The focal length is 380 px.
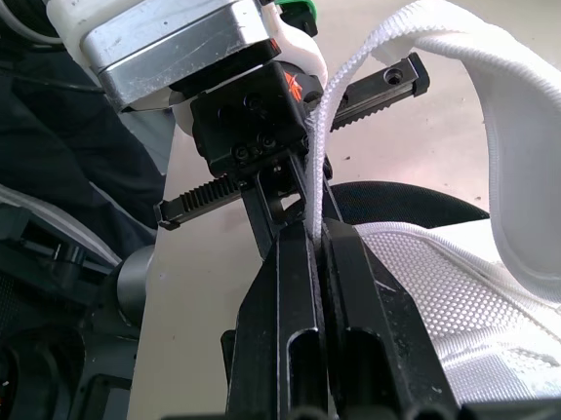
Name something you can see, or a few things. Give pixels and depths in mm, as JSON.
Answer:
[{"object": "white fuzzy hook-and-loop strap", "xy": [521, 143], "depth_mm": 78}]

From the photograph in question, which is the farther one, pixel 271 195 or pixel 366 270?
pixel 271 195

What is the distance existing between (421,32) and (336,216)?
0.198 ft

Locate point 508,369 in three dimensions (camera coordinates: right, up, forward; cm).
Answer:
(4.9, -3.4, 7.9)

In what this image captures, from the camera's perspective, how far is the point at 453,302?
9.2 cm

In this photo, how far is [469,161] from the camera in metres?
0.169

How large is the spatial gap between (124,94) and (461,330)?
0.090 meters

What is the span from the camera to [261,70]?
11.8cm

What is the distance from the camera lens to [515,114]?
7.6 cm

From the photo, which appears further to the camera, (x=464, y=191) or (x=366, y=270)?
(x=464, y=191)

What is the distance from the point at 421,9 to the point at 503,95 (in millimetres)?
24

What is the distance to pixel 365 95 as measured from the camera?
4.96 inches

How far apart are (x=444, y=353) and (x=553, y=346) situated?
26 mm

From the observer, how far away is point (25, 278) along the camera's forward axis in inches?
18.15

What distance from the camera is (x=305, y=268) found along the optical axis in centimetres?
7.2

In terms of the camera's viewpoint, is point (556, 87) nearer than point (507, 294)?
Yes

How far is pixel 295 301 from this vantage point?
66 millimetres

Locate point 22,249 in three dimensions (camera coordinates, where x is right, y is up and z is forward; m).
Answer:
(-0.381, -0.059, 0.565)
